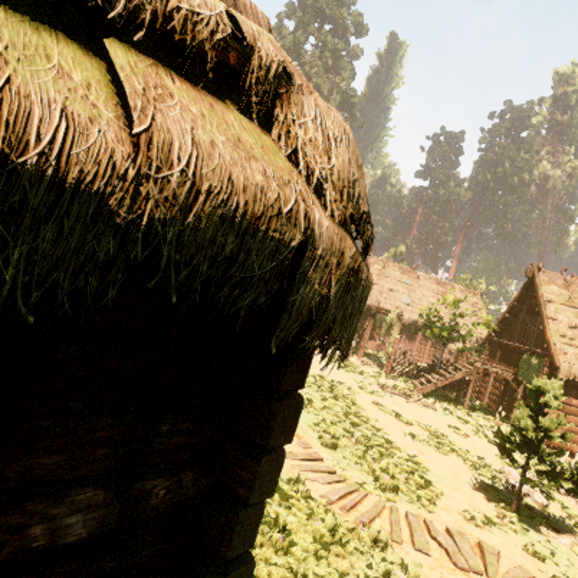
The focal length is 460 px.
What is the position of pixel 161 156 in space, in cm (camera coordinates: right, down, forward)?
(-39, -41, 134)

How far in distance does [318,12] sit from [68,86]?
77.5 meters

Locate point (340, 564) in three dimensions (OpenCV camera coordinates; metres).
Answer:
(0.75, 4.12, 7.50)

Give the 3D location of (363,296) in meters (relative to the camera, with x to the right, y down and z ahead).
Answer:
(0.52, 0.04, 3.31)

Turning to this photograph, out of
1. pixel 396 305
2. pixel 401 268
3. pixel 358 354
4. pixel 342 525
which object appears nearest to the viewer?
pixel 342 525

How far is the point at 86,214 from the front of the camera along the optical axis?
4.09ft

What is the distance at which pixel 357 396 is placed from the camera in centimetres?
1846

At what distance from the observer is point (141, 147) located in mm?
1281

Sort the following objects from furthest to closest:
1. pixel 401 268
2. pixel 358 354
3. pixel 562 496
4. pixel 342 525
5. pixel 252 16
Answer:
pixel 401 268, pixel 358 354, pixel 562 496, pixel 342 525, pixel 252 16

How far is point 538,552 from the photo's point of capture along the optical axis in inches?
438

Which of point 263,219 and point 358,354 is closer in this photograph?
point 263,219

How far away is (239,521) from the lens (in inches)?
120

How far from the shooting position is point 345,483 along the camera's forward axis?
1097 cm

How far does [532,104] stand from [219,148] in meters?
90.3

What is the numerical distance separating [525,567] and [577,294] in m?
17.5

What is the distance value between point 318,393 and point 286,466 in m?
6.42

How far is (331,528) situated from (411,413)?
11.7m

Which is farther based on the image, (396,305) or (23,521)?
(396,305)

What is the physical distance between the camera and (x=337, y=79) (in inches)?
2639

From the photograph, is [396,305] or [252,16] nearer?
[252,16]

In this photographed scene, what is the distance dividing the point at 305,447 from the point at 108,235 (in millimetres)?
11218

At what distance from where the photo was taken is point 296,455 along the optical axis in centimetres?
1113

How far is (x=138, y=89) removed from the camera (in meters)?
1.39
